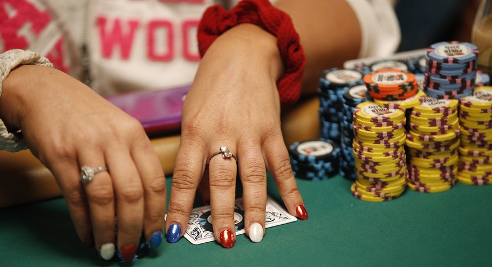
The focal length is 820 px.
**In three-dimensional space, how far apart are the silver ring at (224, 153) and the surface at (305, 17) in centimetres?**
~22.8 centimeters

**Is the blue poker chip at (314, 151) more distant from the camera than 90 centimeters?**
No

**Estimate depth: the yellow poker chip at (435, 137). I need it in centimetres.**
~62.6 centimeters

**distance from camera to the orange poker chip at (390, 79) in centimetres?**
~65.0 centimeters

